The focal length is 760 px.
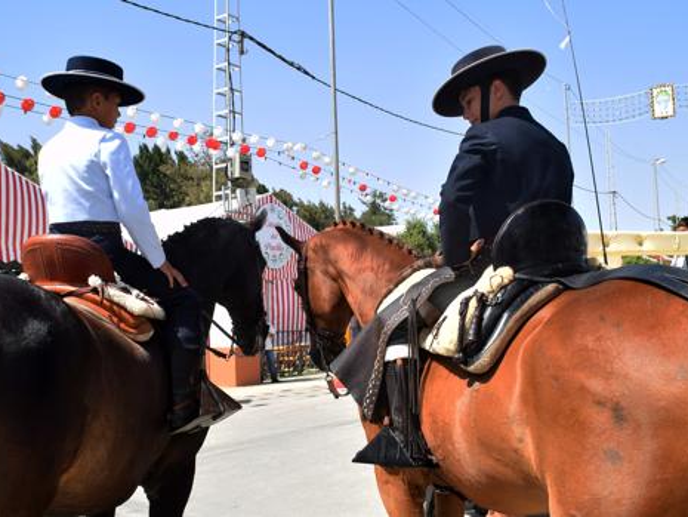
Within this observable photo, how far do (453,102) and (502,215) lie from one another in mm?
807

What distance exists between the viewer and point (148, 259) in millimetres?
3856

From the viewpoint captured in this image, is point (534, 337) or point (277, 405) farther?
point (277, 405)

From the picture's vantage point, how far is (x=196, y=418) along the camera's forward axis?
365 cm

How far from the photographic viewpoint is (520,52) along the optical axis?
10.9ft

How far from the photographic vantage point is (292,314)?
66.1 ft

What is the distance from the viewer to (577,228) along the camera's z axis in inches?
114

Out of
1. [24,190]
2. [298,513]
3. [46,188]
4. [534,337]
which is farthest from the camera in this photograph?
[24,190]

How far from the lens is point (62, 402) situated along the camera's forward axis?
2.73 metres

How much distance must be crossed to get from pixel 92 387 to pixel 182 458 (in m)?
1.18

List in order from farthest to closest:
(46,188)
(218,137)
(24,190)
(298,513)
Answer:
(218,137), (24,190), (298,513), (46,188)

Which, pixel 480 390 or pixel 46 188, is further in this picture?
pixel 46 188

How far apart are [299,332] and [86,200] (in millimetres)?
17151

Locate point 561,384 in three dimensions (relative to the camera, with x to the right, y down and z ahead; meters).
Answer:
(0.64, 0.37, 2.24)

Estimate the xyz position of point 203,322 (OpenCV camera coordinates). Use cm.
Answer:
(-78, 35, 415)

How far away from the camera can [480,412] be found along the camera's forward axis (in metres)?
2.59

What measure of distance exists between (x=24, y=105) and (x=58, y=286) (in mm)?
10653

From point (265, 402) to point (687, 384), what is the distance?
492 inches

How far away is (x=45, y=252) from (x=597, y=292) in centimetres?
234

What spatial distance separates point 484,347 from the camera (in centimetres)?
267

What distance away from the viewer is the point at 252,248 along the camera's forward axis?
470 centimetres

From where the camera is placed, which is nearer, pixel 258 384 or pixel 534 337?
pixel 534 337

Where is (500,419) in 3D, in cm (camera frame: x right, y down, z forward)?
(51, 52, 247)
